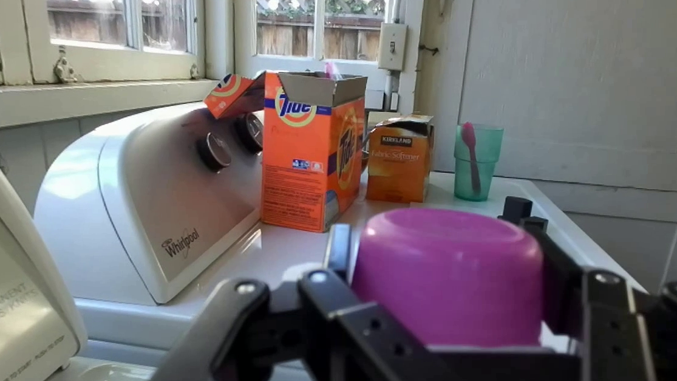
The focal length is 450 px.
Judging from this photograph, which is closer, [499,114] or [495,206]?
[495,206]

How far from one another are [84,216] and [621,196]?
1.29 meters

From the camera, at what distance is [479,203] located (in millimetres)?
842

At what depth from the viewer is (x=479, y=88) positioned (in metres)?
1.21

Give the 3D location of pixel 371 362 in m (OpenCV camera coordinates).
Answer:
(0.006, 0.032, 0.083)

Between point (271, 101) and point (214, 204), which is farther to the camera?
point (271, 101)

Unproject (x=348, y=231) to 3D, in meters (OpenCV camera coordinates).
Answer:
(0.003, 0.014, 0.154)

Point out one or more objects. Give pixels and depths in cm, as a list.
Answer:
- pink utensil (472, 152): 83.6 cm

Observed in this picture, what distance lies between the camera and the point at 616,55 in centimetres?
113.1

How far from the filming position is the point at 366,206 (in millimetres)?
777

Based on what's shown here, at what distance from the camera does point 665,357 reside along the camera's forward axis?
4.41 inches

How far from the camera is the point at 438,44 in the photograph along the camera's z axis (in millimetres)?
1192

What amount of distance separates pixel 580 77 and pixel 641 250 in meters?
0.52

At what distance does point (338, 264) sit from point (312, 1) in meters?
1.28

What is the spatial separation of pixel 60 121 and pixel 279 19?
2.460 feet

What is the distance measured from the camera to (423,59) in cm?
120.8

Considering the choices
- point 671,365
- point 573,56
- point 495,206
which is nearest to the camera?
point 671,365

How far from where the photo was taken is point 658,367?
0.11 meters
